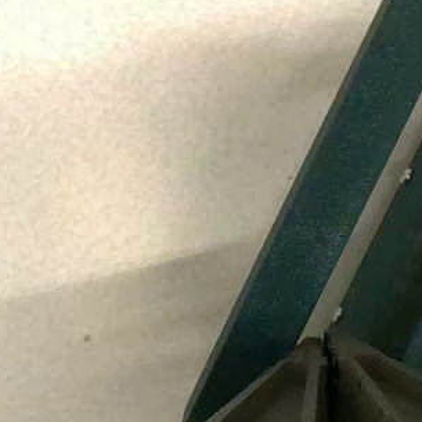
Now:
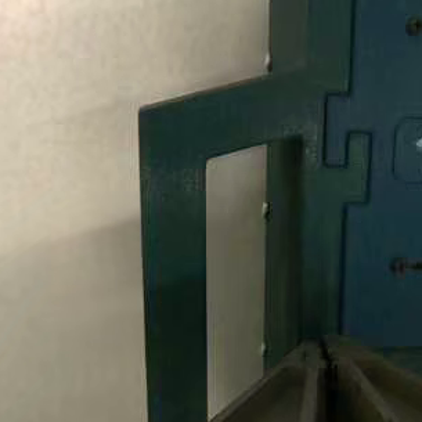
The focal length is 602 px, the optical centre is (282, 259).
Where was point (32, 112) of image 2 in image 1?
hidden
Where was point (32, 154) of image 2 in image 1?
hidden
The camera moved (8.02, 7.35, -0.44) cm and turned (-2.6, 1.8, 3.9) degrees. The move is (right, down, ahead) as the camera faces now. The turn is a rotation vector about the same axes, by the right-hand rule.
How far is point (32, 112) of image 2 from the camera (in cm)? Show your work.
Match in image 1: hidden, so can't triangulate
Depth ≈ 21.2 cm
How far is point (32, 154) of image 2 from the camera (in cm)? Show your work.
Match in image 1: hidden, so can't triangulate
Depth ≈ 21.5 cm
